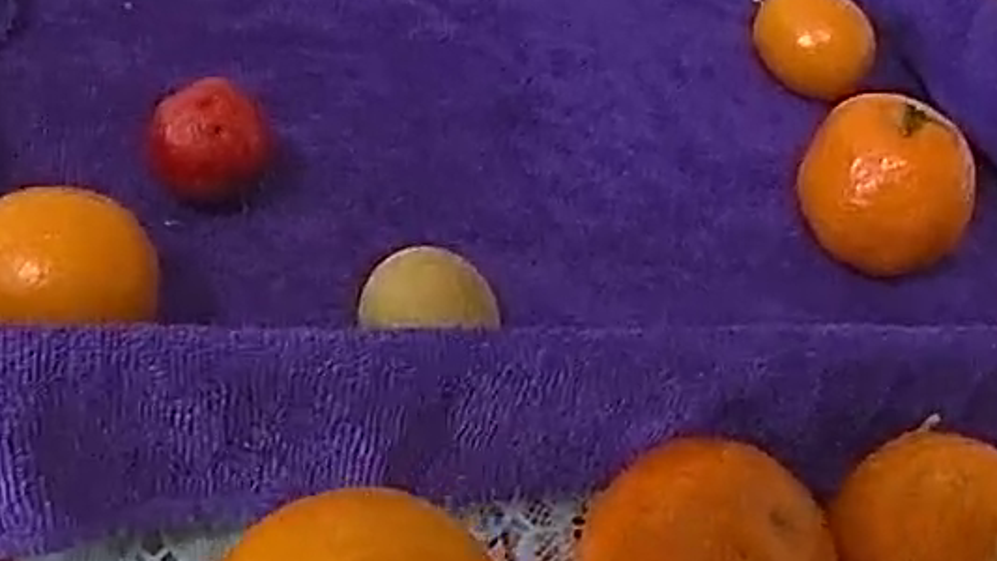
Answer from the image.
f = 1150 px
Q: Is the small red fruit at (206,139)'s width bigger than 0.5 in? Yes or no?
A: Yes
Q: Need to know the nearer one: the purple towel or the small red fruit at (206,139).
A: The small red fruit
